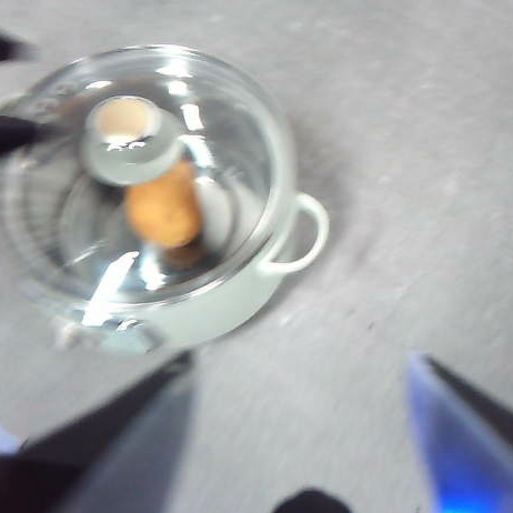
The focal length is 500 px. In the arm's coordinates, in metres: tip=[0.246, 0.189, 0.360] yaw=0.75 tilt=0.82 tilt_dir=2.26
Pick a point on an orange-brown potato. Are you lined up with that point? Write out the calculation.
Orange-brown potato: at (163, 213)
Spot straight below the gripper: (276, 460)
Gap right in the image ≈ -0.102 m
Gap up in the image ≈ 0.187 m
Image right, in the arm's axes = (cos(yaw), sin(yaw)) = (cos(0.75), sin(0.75)) = (0.732, 0.682)
Image up, in the arm's axes = (-sin(yaw), cos(yaw)) = (-0.682, 0.732)
Move = gap right × image right + gap up × image up = -0.102 × (0.732, 0.682) + 0.187 × (-0.682, 0.732) = (-0.202, 0.067) m
Target = tip + move = (0.246, 0.189) + (-0.202, 0.067) = (0.044, 0.256) m
Distance to move = √((-0.202)² + 0.067²) = 0.213 m
Lined up (within 0.02 m)? 0.213 ≥ 0.02, so no
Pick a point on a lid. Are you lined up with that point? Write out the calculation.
Lid: at (158, 189)
Spot straight below the gripper: (276, 460)
Gap right in the image ≈ -0.106 m
Gap up in the image ≈ 0.203 m
Image right, in the arm's axes = (cos(yaw), sin(yaw)) = (cos(0.75), sin(0.75)) = (0.732, 0.682)
Image up, in the arm's axes = (-sin(yaw), cos(yaw)) = (-0.682, 0.732)
Move = gap right × image right + gap up × image up = -0.106 × (0.732, 0.682) + 0.203 × (-0.682, 0.732) = (-0.216, 0.076) m
Target = tip + move = (0.246, 0.189) + (-0.216, 0.076) = (0.030, 0.265) m
Distance to move = √((-0.216)² + 0.076²) = 0.229 m
Lined up (within 0.02 m)? 0.229 ≥ 0.02, so no
